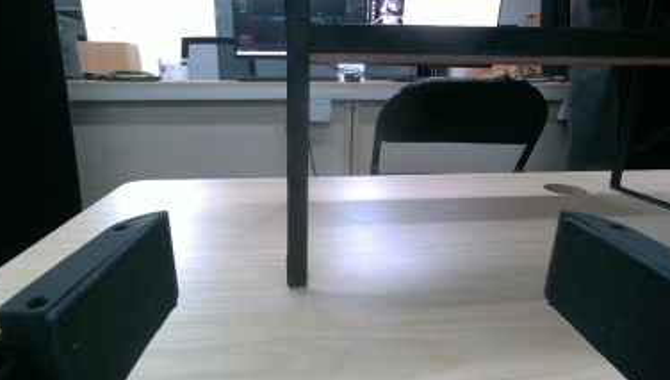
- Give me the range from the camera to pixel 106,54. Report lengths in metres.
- Approximately 3.31 m
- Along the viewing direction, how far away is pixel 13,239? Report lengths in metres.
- Approximately 1.11 m
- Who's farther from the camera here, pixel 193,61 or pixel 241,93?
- Pixel 193,61
